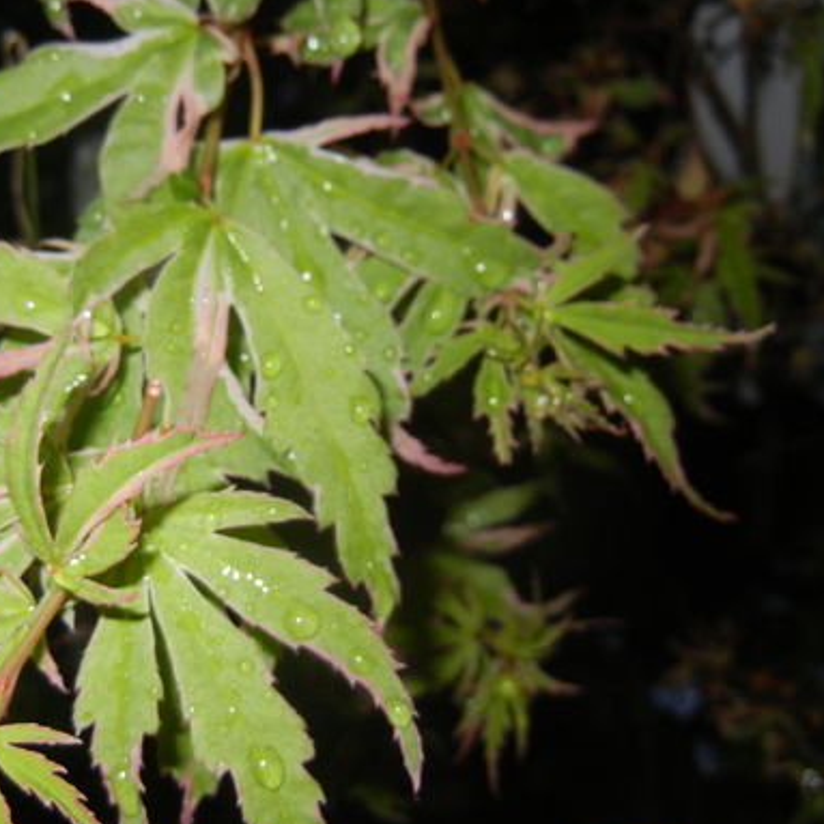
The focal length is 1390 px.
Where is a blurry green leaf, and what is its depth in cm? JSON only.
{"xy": [566, 201], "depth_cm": 20.3}
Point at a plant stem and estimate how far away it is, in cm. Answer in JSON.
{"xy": [450, 91], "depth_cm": 21.3}
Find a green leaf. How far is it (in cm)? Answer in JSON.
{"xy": [248, 741], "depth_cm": 16.0}
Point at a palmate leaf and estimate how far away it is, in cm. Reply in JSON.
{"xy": [231, 680], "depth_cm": 16.1}
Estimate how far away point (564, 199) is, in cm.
20.3
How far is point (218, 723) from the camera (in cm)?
16.0
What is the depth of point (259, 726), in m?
0.16
